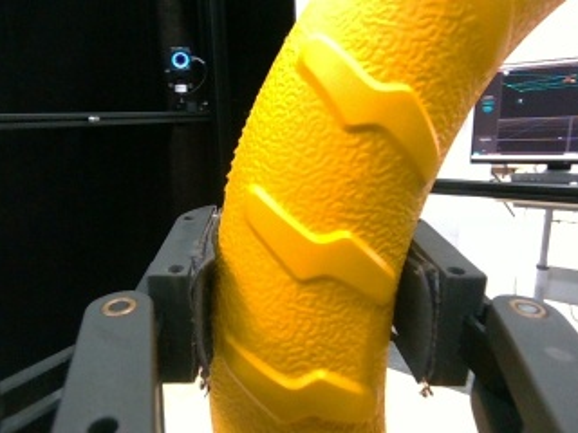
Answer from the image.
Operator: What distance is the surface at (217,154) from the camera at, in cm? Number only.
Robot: 150.5
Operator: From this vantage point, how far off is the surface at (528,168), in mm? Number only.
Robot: 1474
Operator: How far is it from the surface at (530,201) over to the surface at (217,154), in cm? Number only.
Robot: 102.6
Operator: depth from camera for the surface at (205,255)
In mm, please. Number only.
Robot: 80
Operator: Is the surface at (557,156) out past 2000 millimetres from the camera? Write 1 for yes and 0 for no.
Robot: 0
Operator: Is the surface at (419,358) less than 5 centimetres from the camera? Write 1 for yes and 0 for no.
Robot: 0
